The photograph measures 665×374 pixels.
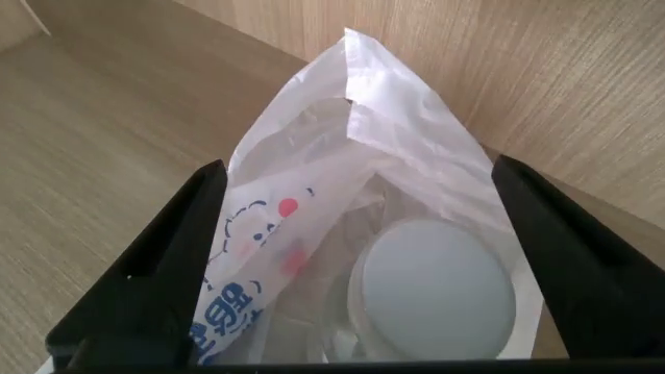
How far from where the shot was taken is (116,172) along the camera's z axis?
31.6 cm

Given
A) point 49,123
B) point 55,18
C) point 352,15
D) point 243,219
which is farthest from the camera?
point 55,18

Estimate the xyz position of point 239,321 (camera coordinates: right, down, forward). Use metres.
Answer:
(-0.066, 0.095, 0.241)

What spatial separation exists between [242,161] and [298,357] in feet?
0.456

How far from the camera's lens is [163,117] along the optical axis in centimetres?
35.4

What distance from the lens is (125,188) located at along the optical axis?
0.309 metres

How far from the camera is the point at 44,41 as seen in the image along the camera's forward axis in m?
0.400

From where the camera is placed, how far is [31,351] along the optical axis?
9.38 inches

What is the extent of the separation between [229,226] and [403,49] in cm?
19.4

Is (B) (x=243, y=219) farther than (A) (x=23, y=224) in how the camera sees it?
No

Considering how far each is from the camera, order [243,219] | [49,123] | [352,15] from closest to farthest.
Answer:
1. [243,219]
2. [352,15]
3. [49,123]

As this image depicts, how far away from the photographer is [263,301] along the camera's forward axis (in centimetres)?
25.4

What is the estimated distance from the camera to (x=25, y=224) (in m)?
0.284

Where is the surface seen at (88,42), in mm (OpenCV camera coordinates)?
(-293, -174, 405)

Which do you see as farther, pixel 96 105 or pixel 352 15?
pixel 96 105

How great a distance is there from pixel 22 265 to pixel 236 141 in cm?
19.9

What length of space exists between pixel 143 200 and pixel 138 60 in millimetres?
192

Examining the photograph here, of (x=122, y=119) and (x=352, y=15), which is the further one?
(x=122, y=119)

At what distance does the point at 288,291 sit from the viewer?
0.260 metres

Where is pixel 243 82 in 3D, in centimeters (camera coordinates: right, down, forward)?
(-10.0, -11.7, 38.2)

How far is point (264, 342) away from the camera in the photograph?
24.3 cm

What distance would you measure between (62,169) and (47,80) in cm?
12.8

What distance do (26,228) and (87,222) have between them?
4.7 cm
